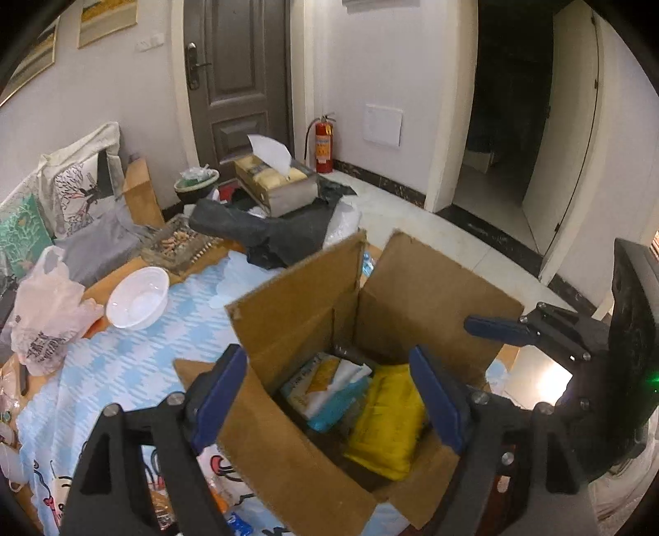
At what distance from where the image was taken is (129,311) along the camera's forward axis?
13.74 inches

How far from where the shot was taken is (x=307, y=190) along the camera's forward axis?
16.28 inches

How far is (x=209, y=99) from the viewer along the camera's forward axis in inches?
52.75

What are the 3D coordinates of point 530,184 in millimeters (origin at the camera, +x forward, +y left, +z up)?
(1520, -1722, 804)

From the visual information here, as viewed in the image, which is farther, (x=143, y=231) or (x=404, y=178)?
(x=404, y=178)

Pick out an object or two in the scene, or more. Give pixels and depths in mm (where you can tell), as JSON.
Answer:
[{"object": "blue patterned tablecloth", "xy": [136, 354], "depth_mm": 301}, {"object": "pink plastic bag", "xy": [45, 313]}, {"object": "open cardboard box", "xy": [297, 305], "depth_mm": 196}, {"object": "white bowl", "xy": [138, 297], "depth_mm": 372}, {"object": "tissue box", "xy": [276, 181], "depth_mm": 380}, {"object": "yellow cheese-cracker pack", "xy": [387, 417]}]

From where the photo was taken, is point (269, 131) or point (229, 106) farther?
point (269, 131)

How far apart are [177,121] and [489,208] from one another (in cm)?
229.8

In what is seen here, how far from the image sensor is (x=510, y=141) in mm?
1891

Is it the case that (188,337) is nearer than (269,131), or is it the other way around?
(188,337)

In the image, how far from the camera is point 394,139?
4.762ft

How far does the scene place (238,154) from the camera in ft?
5.883

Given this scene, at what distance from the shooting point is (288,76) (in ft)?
5.232

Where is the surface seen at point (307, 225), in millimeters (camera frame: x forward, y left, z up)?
(393, 33, 85)

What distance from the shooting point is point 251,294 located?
0.502ft

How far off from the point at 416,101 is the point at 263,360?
1.601m

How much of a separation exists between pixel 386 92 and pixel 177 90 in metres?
1.336

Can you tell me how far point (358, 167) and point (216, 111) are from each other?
1.203 m
